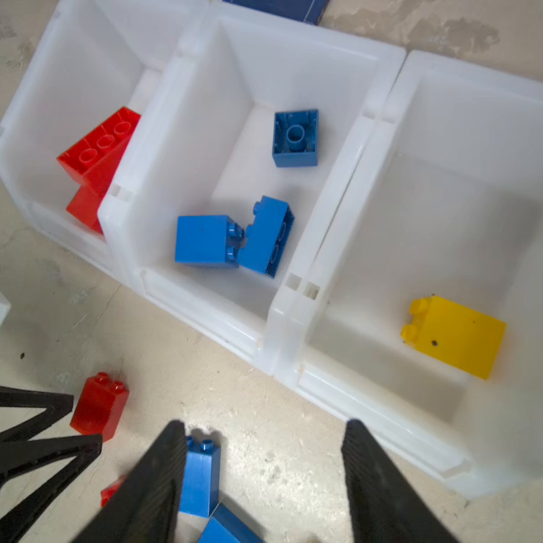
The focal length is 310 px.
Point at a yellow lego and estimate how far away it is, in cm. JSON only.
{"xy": [452, 332], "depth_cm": 17.1}
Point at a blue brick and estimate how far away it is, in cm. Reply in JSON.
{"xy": [295, 130], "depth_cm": 22.3}
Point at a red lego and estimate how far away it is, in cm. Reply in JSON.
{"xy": [96, 417], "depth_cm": 24.0}
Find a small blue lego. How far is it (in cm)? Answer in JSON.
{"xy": [268, 232], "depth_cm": 20.6}
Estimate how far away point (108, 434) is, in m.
0.244
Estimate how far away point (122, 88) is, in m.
0.281
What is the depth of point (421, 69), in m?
0.149
